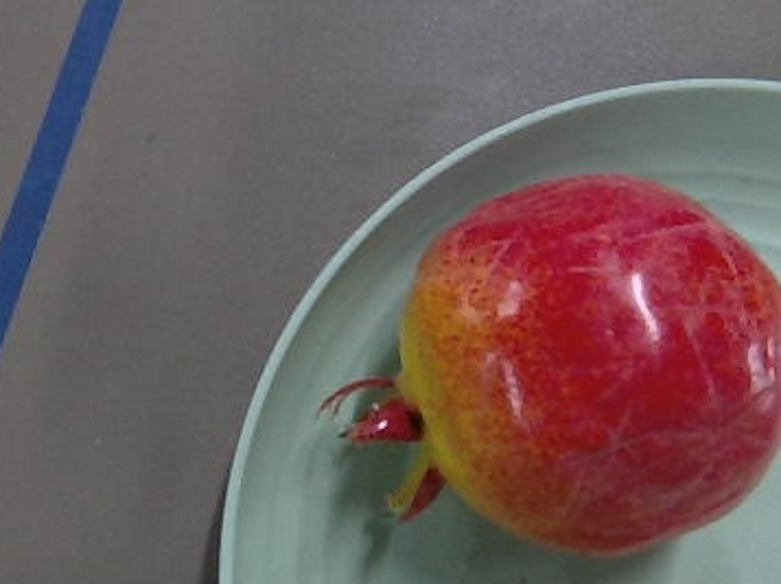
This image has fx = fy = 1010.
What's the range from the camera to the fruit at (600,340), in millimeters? 180 millimetres
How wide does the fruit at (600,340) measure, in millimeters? 76 millimetres
